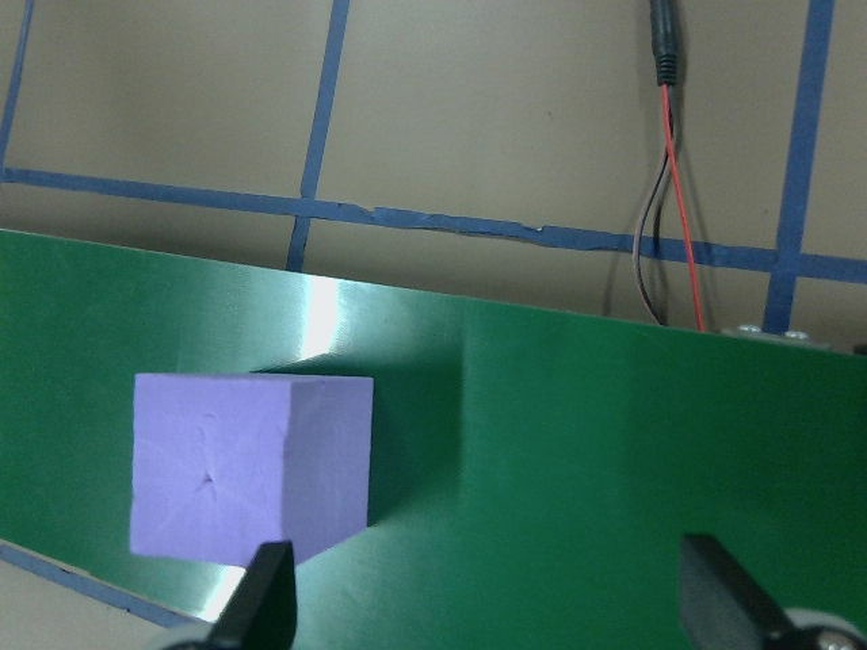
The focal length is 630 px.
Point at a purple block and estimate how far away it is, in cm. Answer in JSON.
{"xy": [251, 467], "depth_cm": 19.8}
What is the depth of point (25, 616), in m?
0.386
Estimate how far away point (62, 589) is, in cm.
37.8
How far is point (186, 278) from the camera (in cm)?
27.8
